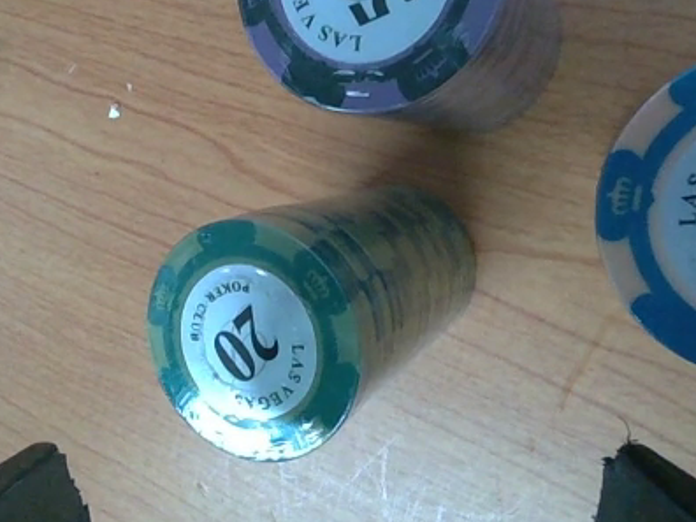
(1) Depth of the point at (169, 503) minus depth of the point at (510, 308) in cm? A rough figure will do.
Solution: Roughly 5 cm.
(2) Find the depth of the point at (380, 18). (in cm) A rough figure will do.
Solution: Depth: 9 cm.
(3) Give the depth of the point at (591, 79) relative to the camera. (in cm) A rough figure will do.
Solution: Approximately 15 cm.
(4) What's the distance from my viewpoint to the point at (39, 471) in cm? A rough figure will do.
Solution: Around 8 cm.
(5) Where along the depth axis is the point at (679, 173), counting from the camera in cm? A rough figure will do.
Solution: Looks like 8 cm.
